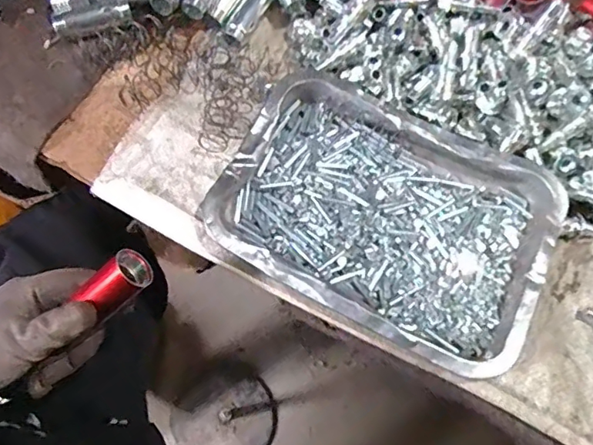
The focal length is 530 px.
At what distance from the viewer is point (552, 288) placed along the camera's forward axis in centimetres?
44.1

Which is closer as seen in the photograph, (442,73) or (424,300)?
(424,300)

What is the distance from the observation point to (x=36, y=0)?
0.496m

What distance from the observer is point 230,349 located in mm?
963

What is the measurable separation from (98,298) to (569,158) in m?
0.387

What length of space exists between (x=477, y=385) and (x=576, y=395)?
0.248 feet

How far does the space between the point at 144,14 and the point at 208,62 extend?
0.241 ft

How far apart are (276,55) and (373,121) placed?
0.119 meters

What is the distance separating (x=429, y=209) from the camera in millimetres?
446

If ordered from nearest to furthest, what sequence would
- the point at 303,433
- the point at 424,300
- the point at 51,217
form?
the point at 424,300, the point at 51,217, the point at 303,433

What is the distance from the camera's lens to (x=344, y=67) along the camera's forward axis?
0.480 metres

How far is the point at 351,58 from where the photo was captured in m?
0.476

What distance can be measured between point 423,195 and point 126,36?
0.991 feet

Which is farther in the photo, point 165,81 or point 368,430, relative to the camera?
point 368,430

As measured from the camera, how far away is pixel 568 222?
1.478 ft

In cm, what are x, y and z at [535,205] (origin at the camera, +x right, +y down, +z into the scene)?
(19.7, -1.4, 45.3)

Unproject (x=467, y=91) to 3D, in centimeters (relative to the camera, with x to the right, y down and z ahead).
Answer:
(14.7, -11.4, 47.1)

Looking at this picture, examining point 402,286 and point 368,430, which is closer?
point 402,286

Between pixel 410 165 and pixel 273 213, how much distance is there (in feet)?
0.424

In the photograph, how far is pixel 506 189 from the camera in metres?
0.458

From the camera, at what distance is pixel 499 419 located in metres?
0.398

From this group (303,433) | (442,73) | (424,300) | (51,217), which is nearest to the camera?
(424,300)

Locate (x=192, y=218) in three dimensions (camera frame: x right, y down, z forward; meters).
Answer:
(-0.085, -0.003, 0.425)
